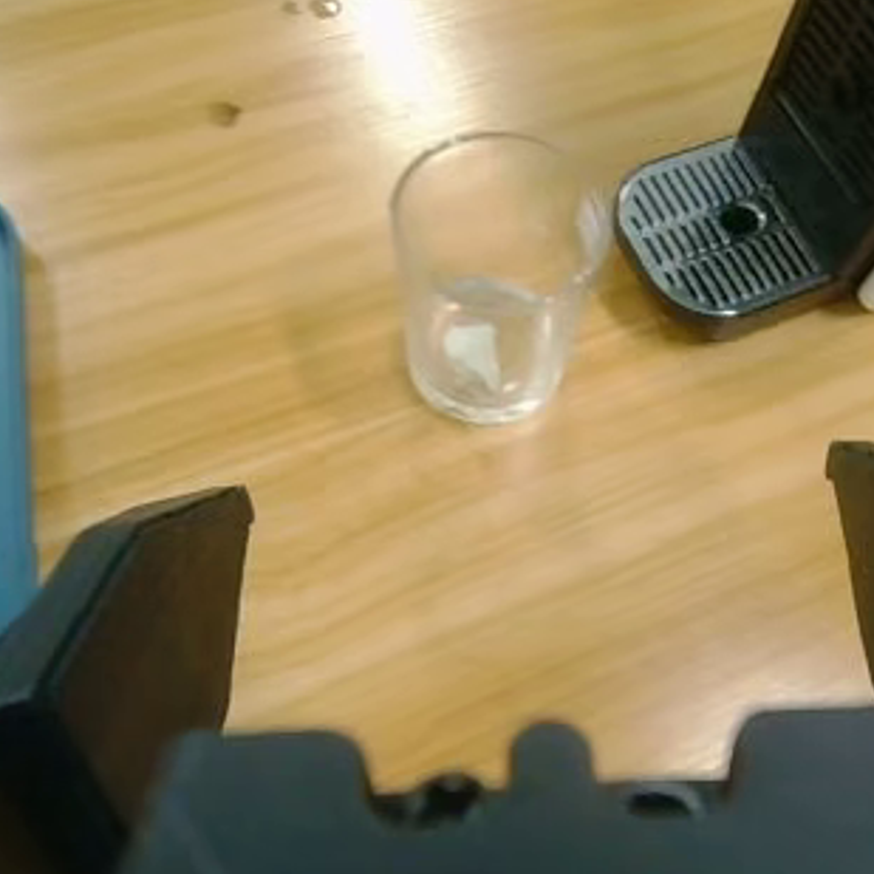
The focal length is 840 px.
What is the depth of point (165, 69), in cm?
38.4
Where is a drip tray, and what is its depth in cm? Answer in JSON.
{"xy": [711, 236], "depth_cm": 35.8}
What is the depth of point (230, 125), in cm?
37.7
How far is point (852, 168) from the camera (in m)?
0.32
